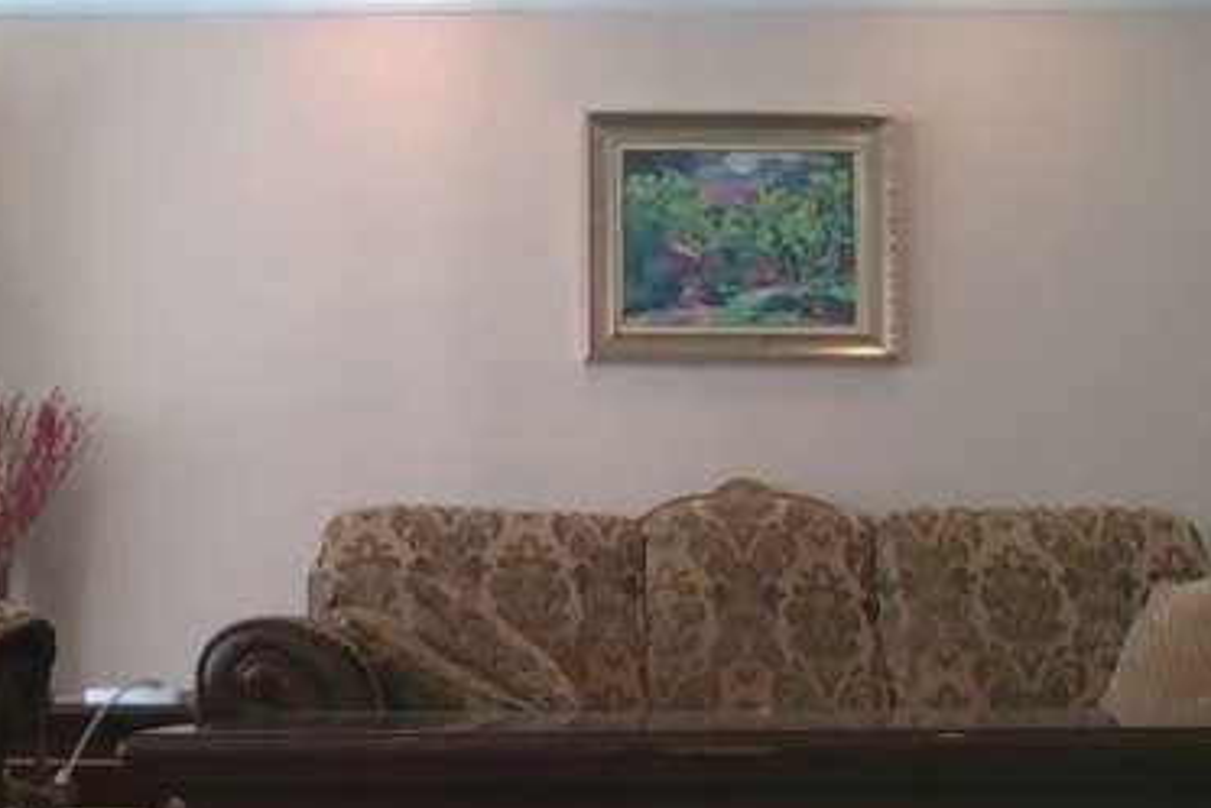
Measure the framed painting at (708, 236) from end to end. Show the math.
Real size: about 76.0 cm
Edges: (592, 236), (894, 236)
Size in pixels = 894 - 592 = 302 px
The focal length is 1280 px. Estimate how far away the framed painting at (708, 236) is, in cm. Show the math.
Depth = focal length * real size / size in pixels = 1280 * 76.0 / 302 = 322.1 cm
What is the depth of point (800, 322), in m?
3.21
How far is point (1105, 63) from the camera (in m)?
3.26
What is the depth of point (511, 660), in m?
2.39
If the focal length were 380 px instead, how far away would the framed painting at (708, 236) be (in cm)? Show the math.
Depth = focal length * real size / size in pixels = 380 * 76.0 / 302 = 95.6 cm
